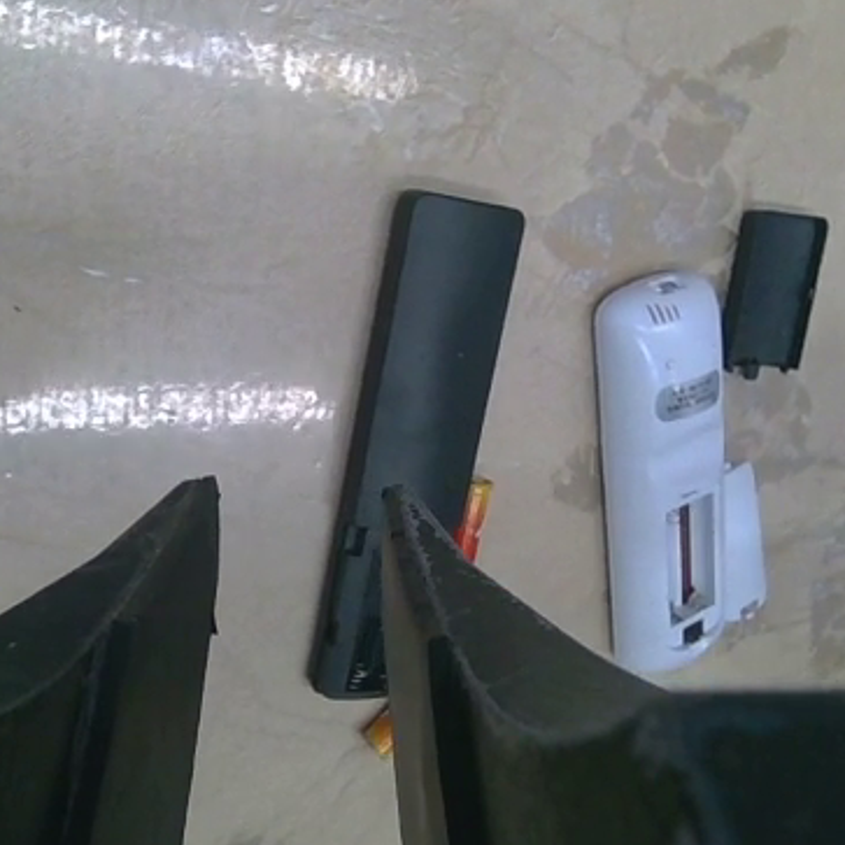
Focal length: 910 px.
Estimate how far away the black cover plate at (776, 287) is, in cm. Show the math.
True size: about 5.9 cm
Edge pixels: (755, 377), (786, 212)
Size in pixels = sqrt((786 - 755)^2 + (377 - 212)^2) = 168 px
Distance = focal length * true size / size in pixels = 910 * 5.9 / 168 = 32.0 cm
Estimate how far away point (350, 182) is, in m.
0.240
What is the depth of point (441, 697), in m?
0.071
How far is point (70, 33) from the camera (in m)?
0.201
